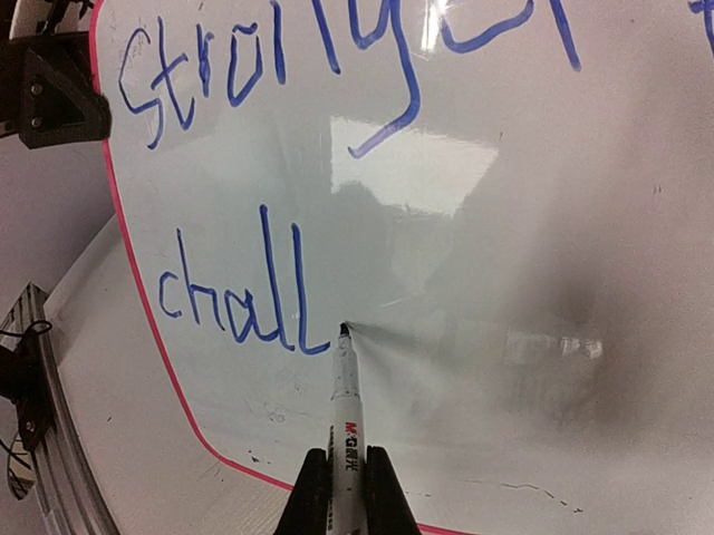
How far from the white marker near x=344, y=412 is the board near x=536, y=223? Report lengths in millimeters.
roughly 78mm
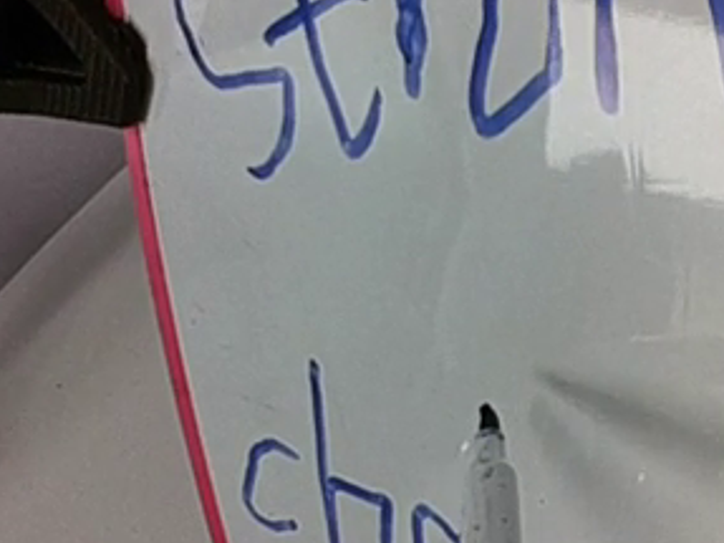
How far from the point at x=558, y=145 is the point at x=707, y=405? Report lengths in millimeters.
roughly 47mm
